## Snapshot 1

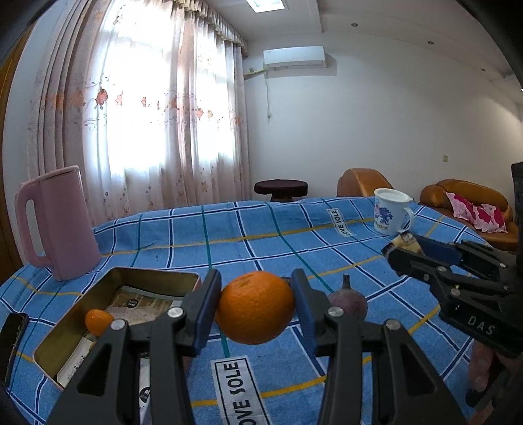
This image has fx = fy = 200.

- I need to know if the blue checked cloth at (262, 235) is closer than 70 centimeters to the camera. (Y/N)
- Y
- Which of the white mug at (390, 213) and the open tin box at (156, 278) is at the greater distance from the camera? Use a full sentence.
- Of the white mug at (390, 213) and the open tin box at (156, 278), the one sitting further away is the white mug.
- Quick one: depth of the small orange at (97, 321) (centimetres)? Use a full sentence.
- From the lens, the small orange at (97, 321) is about 15 centimeters away.
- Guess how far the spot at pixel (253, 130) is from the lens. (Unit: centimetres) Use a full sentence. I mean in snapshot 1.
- Looking through the camera, the spot at pixel (253, 130) is about 250 centimeters away.
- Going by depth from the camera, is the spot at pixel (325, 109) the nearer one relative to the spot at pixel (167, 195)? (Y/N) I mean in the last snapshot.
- N
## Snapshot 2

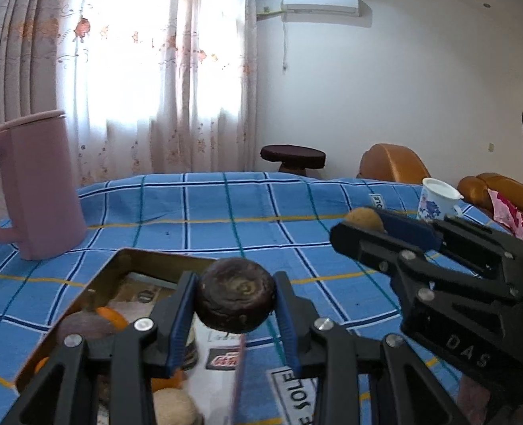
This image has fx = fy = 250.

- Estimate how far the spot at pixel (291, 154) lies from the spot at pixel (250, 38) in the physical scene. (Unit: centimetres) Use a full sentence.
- A string stretched from the spot at pixel (250, 38) to the spot at pixel (291, 154) would measure 130 centimeters.
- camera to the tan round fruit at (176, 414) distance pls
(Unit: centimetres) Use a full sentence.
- In this image, the depth of the tan round fruit at (176, 414) is roughly 10 centimeters.
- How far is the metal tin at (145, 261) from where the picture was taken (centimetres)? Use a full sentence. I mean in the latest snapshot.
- The z-distance from the camera to the metal tin at (145, 261) is 24 centimeters.
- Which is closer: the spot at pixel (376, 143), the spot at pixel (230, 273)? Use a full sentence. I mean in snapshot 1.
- In the depth comparison of the spot at pixel (376, 143) and the spot at pixel (230, 273), the closer one is the spot at pixel (230, 273).
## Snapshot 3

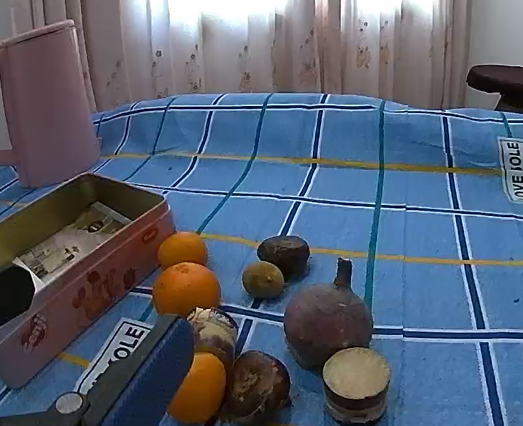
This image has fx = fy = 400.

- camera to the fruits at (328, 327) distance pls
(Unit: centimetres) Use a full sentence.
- From where the picture was taken, the fruits at (328, 327) are about 20 centimeters away.
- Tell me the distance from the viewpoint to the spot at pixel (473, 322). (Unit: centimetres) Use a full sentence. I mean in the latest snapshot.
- The estimated depth of the spot at pixel (473, 322) from the camera is 23 centimeters.
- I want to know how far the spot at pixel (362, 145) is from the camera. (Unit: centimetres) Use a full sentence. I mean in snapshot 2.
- From where the picture was taken, the spot at pixel (362, 145) is about 235 centimeters away.
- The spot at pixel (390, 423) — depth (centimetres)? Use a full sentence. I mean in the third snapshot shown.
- Along the camera's viewing axis, the spot at pixel (390, 423) is 18 centimeters out.
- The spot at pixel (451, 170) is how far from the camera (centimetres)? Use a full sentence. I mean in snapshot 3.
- The spot at pixel (451, 170) sits 40 centimeters from the camera.
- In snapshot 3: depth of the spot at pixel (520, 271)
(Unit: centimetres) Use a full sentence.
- The camera's distance to the spot at pixel (520, 271) comes out to 26 centimeters.
